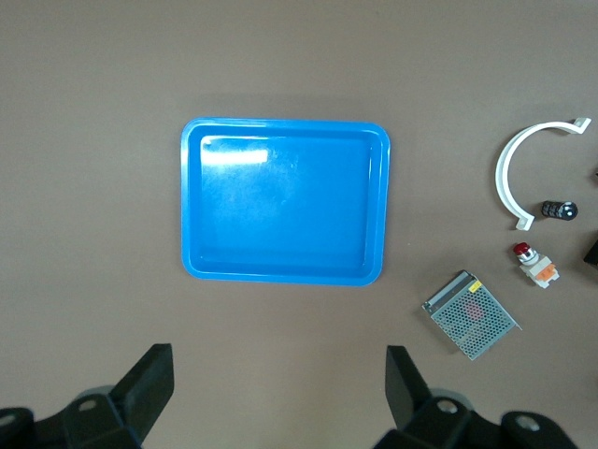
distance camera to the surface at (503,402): 0.657 m.
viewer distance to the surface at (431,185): 0.606 m.
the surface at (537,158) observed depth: 0.596 m.
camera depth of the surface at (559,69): 0.577 m.
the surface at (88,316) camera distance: 0.649 m.
